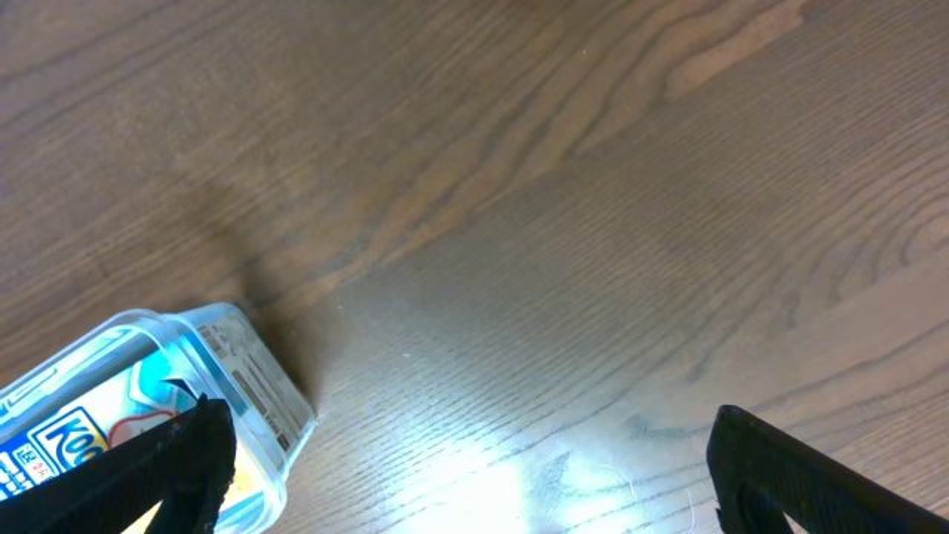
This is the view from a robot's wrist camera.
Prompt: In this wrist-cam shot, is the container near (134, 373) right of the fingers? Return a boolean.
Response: false

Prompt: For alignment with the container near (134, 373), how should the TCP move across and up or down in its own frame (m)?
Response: left 0.21 and down 0.12

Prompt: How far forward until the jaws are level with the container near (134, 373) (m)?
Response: 0.17

